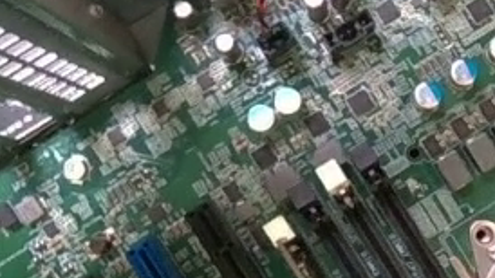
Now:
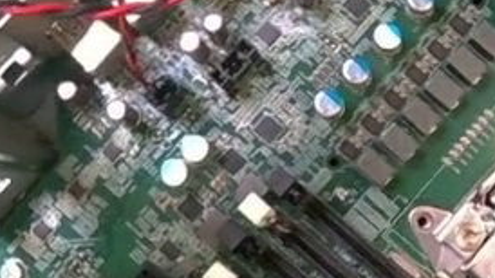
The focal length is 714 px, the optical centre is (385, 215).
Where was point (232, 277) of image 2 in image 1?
[290, 234]
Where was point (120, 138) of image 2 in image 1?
[216, 70]
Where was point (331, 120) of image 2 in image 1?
[424, 112]
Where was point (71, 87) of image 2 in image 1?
[187, 8]
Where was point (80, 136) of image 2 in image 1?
[179, 57]
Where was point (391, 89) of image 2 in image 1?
[489, 99]
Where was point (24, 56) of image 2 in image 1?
out of view
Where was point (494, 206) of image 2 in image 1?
out of view
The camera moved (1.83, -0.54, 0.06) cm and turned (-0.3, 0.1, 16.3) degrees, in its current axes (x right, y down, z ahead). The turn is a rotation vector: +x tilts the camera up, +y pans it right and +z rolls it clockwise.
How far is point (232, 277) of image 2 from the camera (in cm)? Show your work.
Same point in image 1: (290, 234)
Lens distortion: small
With the camera's turn undone = (290, 234) rotated by (0.3, -0.1, -16.3) degrees = (297, 256)
Parallax in x = 297 − 232 = 65 px
Pixels from centre = 297 − 385 = -88 px
Depth = (focal length × move right − pixels from centre × move ahead) / parallax = (714 × 1.83 − (-88) × 0.06) / 65 = (1306.62 − (-5.28)) / 65 = 1311.9 / 65 = 20.2 cm
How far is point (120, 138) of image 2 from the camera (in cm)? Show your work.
Same point in image 1: (216, 70)
Lens distortion: small
With the camera's turn undone = (216, 70) rotated by (0.3, -0.1, -16.3) degrees = (180, 120)
Parallax in x = 180 − 120 = 60 px
Pixels from centre = 180 − 385 = -205 px
Depth = (focal length × move right − pixels from centre × move ahead) / parallax = (714 × 1.83 − (-205) × 0.06) / 60 = (1306.62 − (-12.3)) / 60 = 1318.92 / 60 = 22.0 cm
